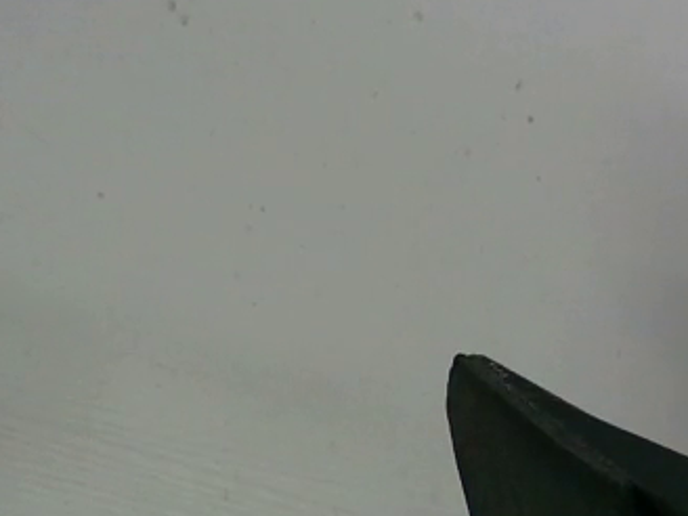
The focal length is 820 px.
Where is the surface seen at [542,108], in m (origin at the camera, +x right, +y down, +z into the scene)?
(0.138, -0.106, 0.608)

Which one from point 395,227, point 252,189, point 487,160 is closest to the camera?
point 252,189

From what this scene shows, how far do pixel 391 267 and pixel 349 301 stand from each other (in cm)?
3.8

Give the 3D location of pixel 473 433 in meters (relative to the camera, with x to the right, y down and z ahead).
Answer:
(0.021, 0.029, 0.140)

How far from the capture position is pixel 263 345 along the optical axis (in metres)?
0.43

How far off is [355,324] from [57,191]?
0.587ft

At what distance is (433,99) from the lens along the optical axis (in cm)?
55.9

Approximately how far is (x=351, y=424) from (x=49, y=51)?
26.0 centimetres

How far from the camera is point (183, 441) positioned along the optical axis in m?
0.39

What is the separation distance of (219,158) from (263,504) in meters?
0.19

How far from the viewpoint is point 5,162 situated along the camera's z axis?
397mm

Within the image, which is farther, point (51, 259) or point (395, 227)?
point (395, 227)

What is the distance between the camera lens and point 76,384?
14.86 inches

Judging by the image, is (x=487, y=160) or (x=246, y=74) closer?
(x=246, y=74)

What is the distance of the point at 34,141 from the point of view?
16.11 inches

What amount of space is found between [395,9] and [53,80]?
25.0 centimetres

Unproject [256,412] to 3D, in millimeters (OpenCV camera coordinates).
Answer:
(-45, 79, 419)

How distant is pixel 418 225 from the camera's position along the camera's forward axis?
1.690 feet

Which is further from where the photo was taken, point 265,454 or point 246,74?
point 246,74

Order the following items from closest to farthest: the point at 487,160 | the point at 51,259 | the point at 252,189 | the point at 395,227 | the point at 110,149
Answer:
the point at 51,259
the point at 110,149
the point at 252,189
the point at 395,227
the point at 487,160

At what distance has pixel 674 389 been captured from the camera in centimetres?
57.3

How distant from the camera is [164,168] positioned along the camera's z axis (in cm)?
44.2

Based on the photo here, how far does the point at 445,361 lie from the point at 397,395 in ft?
0.14
